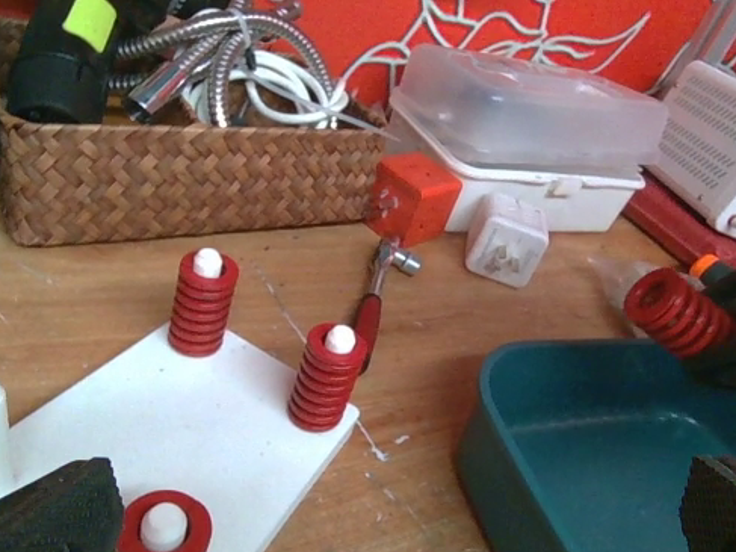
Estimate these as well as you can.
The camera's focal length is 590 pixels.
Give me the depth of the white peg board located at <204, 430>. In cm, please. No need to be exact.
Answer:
About 29 centimeters
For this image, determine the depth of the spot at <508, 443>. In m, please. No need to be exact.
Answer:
About 0.27 meters
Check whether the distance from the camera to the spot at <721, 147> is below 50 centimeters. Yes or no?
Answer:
No
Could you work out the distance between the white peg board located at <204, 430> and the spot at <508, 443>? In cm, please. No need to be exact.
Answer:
About 15 centimeters
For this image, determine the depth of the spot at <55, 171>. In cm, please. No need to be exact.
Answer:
About 35 centimeters
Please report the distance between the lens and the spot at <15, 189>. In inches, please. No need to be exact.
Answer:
About 14 inches
